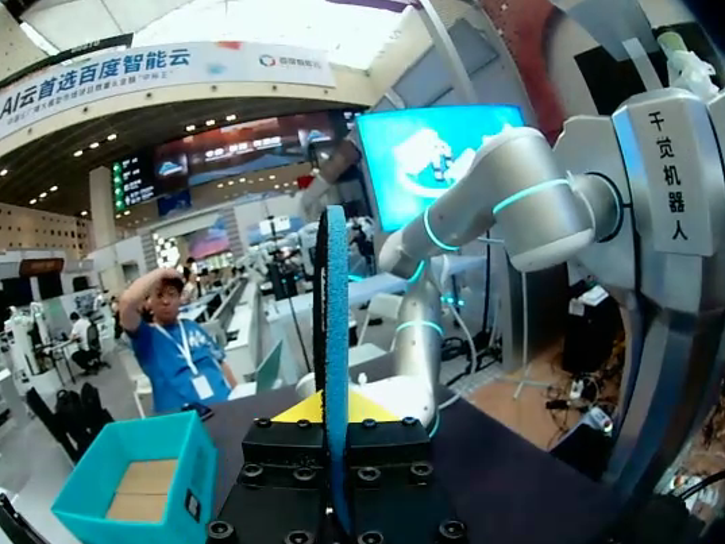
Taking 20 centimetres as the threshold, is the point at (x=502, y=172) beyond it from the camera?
Yes.
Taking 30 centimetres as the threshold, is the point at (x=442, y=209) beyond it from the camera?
Yes.
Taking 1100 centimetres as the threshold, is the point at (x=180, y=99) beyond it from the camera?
No.
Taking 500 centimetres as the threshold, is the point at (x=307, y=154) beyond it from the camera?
Yes.
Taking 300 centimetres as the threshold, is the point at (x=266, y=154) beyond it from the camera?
Yes.
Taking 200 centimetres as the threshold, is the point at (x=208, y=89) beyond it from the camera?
Yes.
